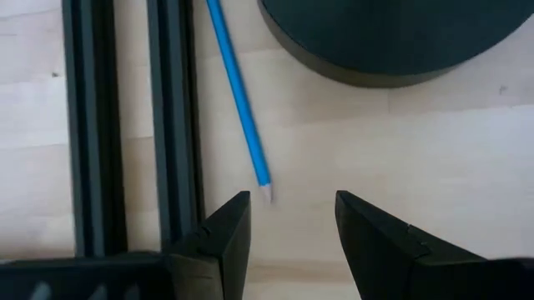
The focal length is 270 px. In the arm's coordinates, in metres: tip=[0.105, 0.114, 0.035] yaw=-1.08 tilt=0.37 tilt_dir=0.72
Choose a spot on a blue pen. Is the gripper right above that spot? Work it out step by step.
Blue pen: pixel (262, 167)
Going straight down, the gripper lands at: (294, 184)
Error right in the picture ≈ -0.019 m
Error up in the picture ≈ 0.011 m
Picture right, in the arm's axes = (cos(yaw), sin(yaw)) = (cos(-1.08), sin(-1.08)) = (0.471, -0.882)
Picture up, in the arm's axes = (-sin(yaw), cos(yaw)) = (0.882, 0.471)
Move = error right × picture right + error up × picture up = -0.019 × (0.471, -0.882) + 0.011 × (0.882, 0.471) = (0.001, 0.022) m
Target = tip + move = (0.105, 0.114) + (0.001, 0.022) = (0.106, 0.136) m
Length of the move = √(0.001² + 0.022²) = 0.022 m
Lined up (within 0.02 m)? 0.022 ≥ 0.02, so no
